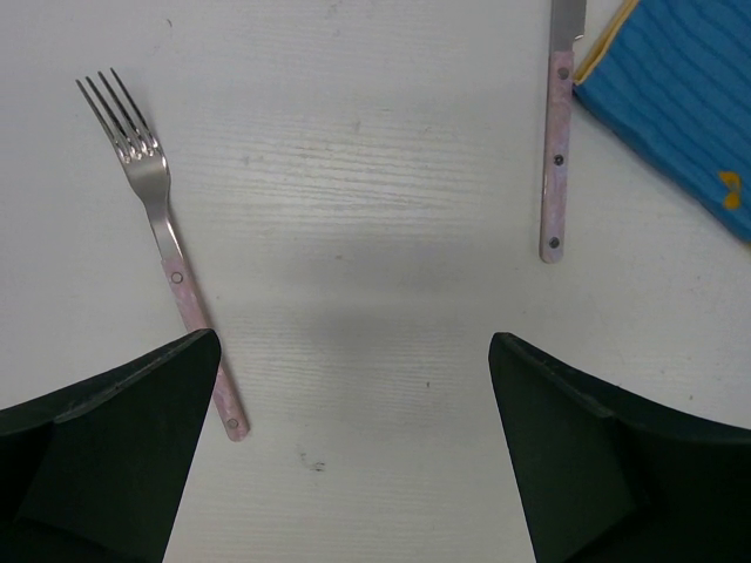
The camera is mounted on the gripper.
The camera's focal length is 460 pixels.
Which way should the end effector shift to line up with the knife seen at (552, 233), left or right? right
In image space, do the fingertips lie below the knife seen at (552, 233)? yes
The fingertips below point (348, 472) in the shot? no
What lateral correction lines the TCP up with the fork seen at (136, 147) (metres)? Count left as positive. 0.126
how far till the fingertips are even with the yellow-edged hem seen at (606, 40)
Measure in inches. 6.9
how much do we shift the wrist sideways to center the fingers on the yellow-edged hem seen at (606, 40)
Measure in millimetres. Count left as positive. -130
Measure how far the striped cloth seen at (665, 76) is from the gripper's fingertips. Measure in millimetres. 234
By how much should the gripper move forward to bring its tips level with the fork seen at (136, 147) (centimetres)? 14.0
